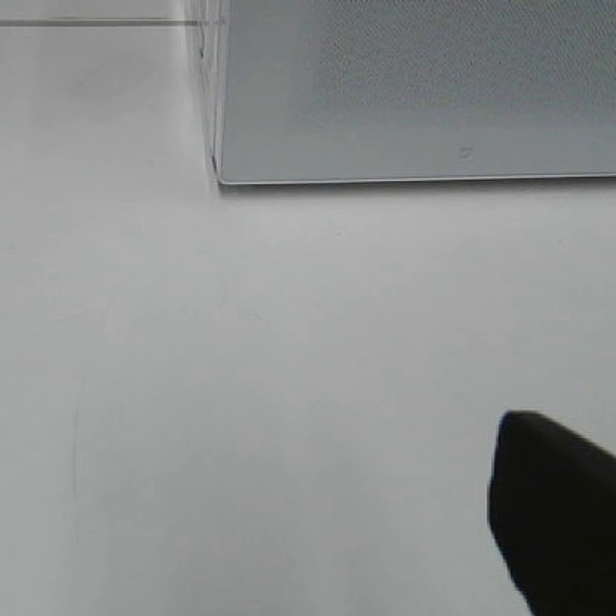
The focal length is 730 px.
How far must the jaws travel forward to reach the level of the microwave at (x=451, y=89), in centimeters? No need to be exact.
40
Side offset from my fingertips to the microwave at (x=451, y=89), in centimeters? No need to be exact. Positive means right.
16
